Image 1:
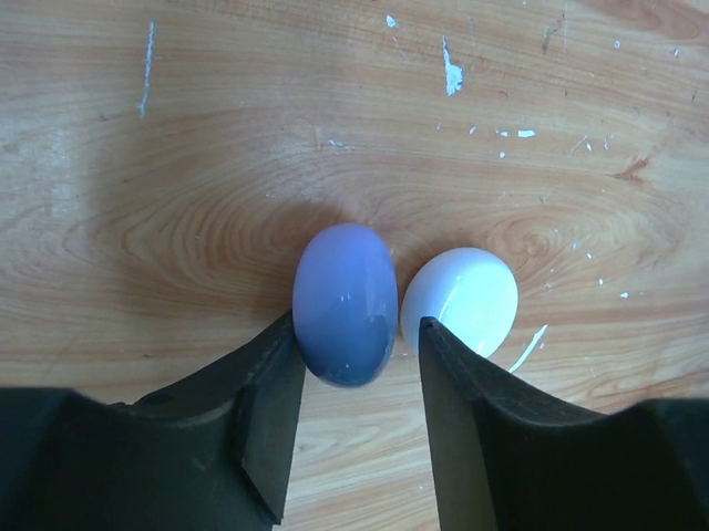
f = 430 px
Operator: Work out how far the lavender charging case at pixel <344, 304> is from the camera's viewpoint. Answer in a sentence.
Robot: The lavender charging case at pixel <344, 304> sits 11.7 cm from the camera.
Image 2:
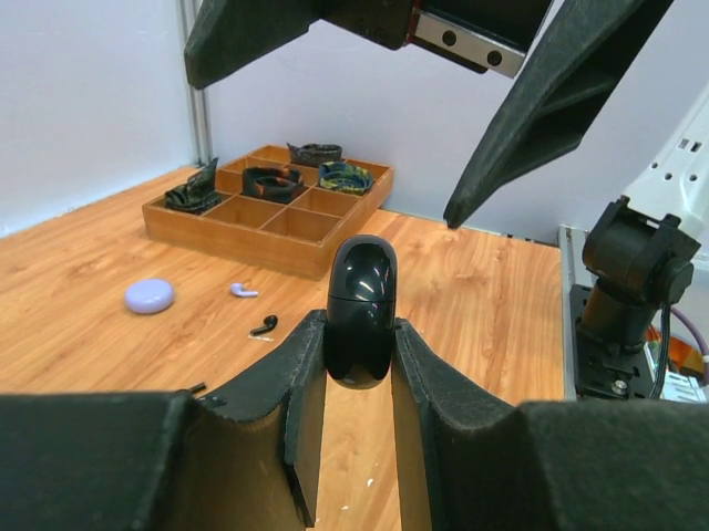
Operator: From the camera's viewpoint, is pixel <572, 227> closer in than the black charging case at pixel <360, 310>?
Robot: No.
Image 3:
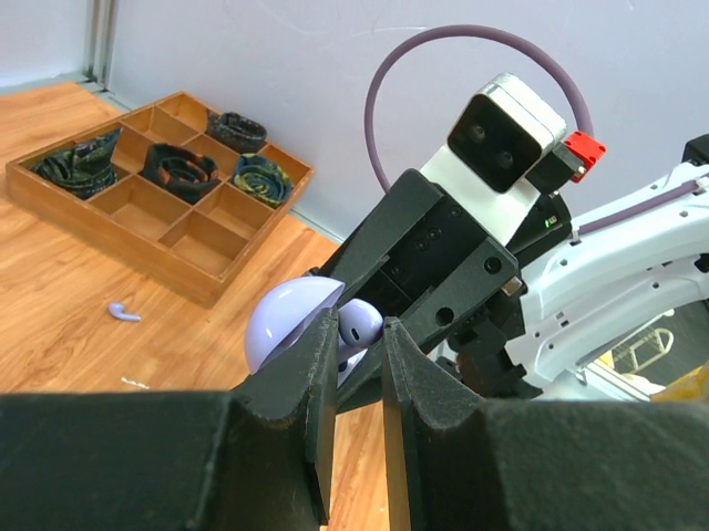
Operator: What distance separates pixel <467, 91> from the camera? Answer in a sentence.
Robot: Pixel <467, 91> appears at a camera distance of 64.4 cm.
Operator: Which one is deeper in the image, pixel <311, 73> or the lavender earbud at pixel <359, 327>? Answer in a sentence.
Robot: Comparing pixel <311, 73> and the lavender earbud at pixel <359, 327>, the more distant object is pixel <311, 73>.
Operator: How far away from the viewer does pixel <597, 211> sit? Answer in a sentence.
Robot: Seen from the camera, pixel <597, 211> lies at a depth of 35.4 cm.
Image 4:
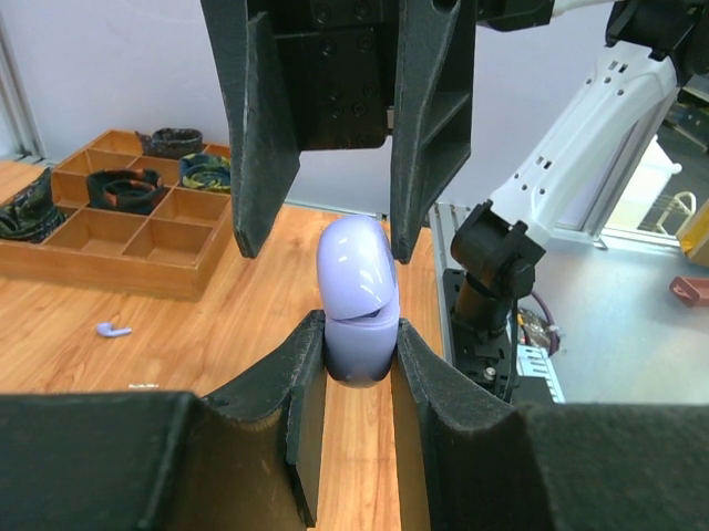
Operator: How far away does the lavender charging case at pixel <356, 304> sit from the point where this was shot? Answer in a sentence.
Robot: The camera is separated from the lavender charging case at pixel <356, 304> by 10.9 cm.
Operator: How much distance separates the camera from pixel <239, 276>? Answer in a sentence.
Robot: In this image, the depth of pixel <239, 276> is roughly 55.1 cm.
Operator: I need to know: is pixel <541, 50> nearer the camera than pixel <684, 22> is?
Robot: No.
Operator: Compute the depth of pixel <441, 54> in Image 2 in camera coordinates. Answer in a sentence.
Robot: Looking through the camera, pixel <441, 54> in Image 2 is about 18.0 cm away.
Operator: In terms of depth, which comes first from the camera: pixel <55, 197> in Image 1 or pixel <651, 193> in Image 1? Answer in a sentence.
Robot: Of pixel <55, 197> in Image 1 and pixel <651, 193> in Image 1, the lower depth value goes to pixel <55, 197> in Image 1.
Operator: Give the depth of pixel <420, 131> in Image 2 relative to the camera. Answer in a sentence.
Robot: The z-distance from the camera to pixel <420, 131> in Image 2 is 76.0 cm.
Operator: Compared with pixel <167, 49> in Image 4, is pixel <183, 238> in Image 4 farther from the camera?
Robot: No.
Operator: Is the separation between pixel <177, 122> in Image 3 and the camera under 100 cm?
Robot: Yes.
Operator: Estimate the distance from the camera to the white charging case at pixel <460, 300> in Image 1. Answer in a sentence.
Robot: From where the picture was taken, the white charging case at pixel <460, 300> in Image 1 is about 15.5 cm away.
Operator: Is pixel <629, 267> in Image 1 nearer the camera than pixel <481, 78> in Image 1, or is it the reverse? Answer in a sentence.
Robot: Between pixel <629, 267> in Image 1 and pixel <481, 78> in Image 1, the one more in the foreground is pixel <481, 78> in Image 1.
